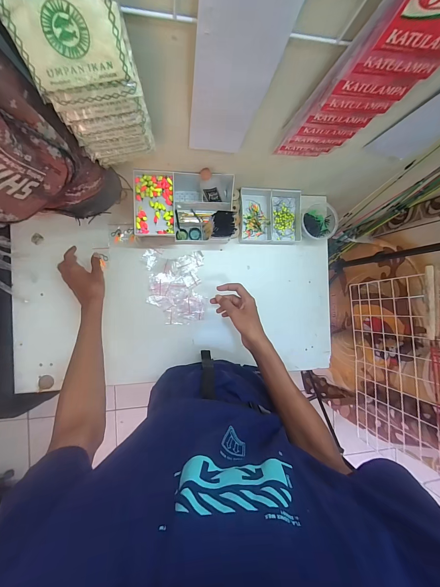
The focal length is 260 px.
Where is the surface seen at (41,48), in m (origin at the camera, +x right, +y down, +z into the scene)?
(-0.160, -0.219, 0.234)

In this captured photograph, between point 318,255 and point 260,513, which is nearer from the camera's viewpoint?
point 260,513

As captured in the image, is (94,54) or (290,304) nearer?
(94,54)

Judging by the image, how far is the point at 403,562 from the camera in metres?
0.200

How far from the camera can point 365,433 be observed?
96.8 centimetres

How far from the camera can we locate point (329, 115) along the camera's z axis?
1.225 feet

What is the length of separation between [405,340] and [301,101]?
0.825 meters

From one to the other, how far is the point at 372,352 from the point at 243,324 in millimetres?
696

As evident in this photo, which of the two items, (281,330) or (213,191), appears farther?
(281,330)

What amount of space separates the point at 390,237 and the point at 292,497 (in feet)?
3.139

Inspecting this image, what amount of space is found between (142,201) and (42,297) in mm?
339

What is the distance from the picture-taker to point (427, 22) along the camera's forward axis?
243 mm

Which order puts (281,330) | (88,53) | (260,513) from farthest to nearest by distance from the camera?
(281,330), (88,53), (260,513)

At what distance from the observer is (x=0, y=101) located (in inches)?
9.71

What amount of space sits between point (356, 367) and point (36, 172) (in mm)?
1143

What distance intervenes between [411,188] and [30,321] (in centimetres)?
90.3

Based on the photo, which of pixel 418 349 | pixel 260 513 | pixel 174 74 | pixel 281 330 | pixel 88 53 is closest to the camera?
pixel 260 513

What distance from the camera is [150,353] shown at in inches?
26.14

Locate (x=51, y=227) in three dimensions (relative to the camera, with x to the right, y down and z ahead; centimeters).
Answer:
(-41.1, -16.0, 63.3)

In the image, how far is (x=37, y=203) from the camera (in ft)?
1.222

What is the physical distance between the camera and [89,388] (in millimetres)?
417

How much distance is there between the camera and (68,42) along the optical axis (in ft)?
0.776

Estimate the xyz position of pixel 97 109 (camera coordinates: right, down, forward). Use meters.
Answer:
(-0.142, -0.212, 0.301)
